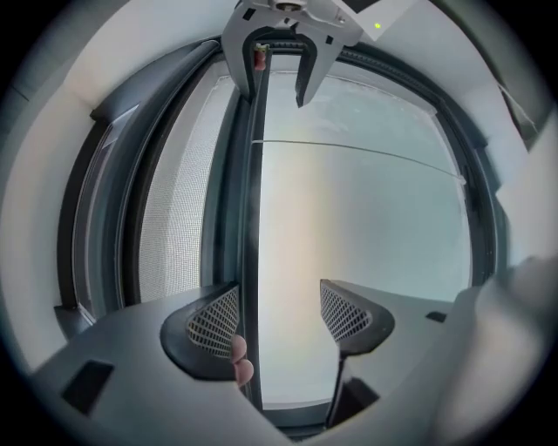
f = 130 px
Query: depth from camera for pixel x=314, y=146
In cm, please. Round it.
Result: 20
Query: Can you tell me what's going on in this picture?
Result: A fisheye view shows pale gripper jaws in front of a dark-framed sliding window with a mesh screen on its left side, and a couple of fingertips are visible near the lower jaw.
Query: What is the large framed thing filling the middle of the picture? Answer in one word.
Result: Window
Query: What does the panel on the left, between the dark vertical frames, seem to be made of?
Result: Fine mesh screen
